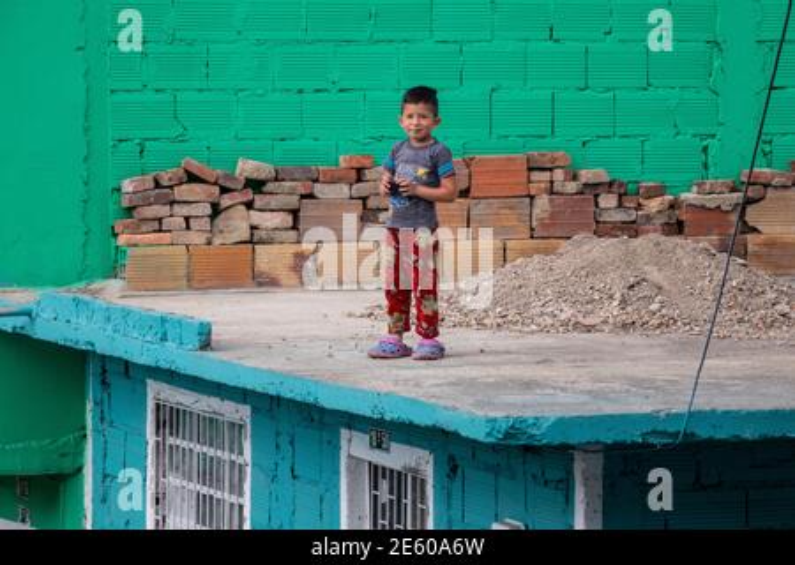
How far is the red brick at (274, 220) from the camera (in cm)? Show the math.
Edges: (249, 219), (293, 221)
Real span ≈ 33.8 cm
Span in pixels = √((293 − 249)² + (221 − 219)²) = 44 px
Focal length ≈ 2120 px
Distance from the camera = focal length × real span / span in pixels = 2120 × 33.8 / 44 = 1628.5 cm
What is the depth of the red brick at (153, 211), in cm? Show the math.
Edges: (132, 213), (171, 211)
Real span ≈ 29.0 cm
Span in pixels = √((171 − 132)² + (213 − 211)²) = 39 px
Distance from the camera = focal length × real span / span in pixels = 2120 × 29.0 / 39 = 1576.4 cm
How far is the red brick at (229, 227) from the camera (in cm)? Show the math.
Edges: (232, 206), (232, 244)
Real span ≈ 29.2 cm
Span in pixels = 244 − 206 = 38 px
Distance from the camera = focal length × real span / span in pixels = 2120 × 29.2 / 38 = 1629.1 cm
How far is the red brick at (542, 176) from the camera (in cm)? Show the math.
Edges: (529, 176), (552, 175)
Real span ≈ 17.9 cm
Span in pixels = √((552 − 529)² + (176 − 175)²) = 23 px
Distance from the camera = focal length × real span / span in pixels = 2120 × 17.9 / 23 = 1649.9 cm
